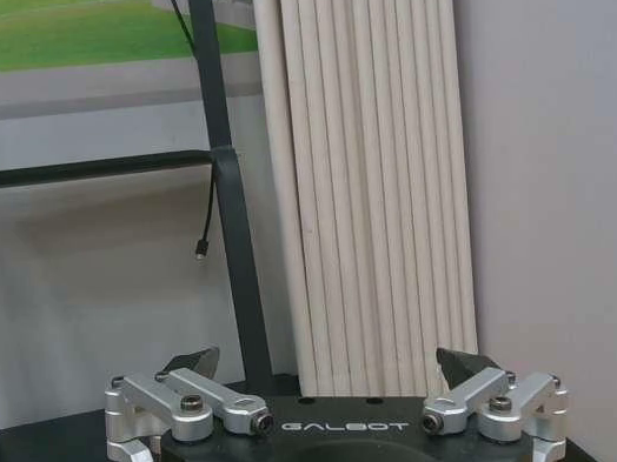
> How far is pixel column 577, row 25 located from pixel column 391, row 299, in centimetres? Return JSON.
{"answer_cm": 54.8}
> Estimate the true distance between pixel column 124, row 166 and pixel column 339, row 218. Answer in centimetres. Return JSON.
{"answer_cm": 39.6}
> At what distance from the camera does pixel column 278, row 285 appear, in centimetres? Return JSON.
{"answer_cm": 100.7}
